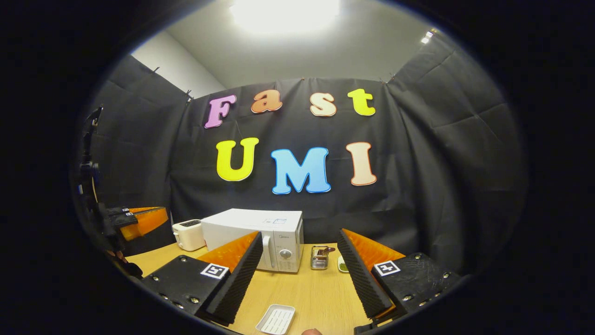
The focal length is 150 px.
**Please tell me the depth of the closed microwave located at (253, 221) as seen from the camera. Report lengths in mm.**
Roughly 570 millimetres

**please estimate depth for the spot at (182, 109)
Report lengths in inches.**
Roughly 38.8 inches

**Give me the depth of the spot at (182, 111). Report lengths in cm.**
Roughly 98.9 centimetres

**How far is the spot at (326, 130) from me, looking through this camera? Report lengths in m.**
Roughly 0.914 metres

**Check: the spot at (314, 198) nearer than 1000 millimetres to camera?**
Yes

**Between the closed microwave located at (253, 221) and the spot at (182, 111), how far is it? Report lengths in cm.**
Roughly 134.1 centimetres

